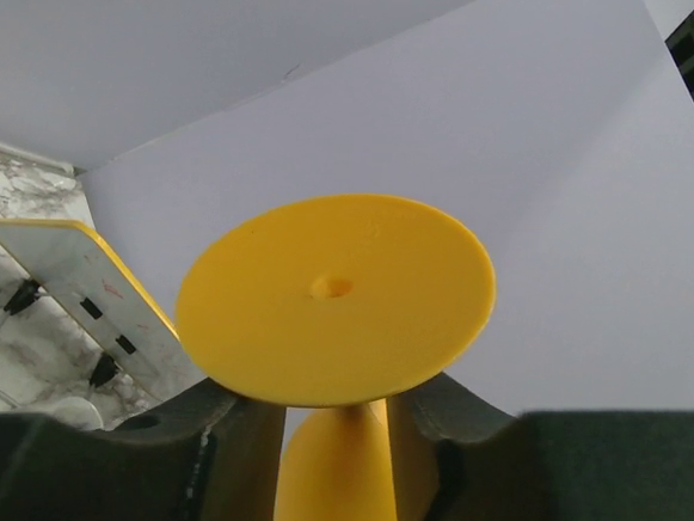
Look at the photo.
Query: distance from camera to the yellow-edged board at (73, 268)? Tell me briefly.
Result: Somewhere near 48.1 centimeters.
Query: Relative to the camera, is the surface at (16, 214) nearer than the surface at (615, 502)? Reply YES or NO.
Result: NO
Query: What depth would a depth sensor at the camera report for the surface at (639, 351)? Answer in a sentence.
Result: I'd estimate 64.6 centimeters.
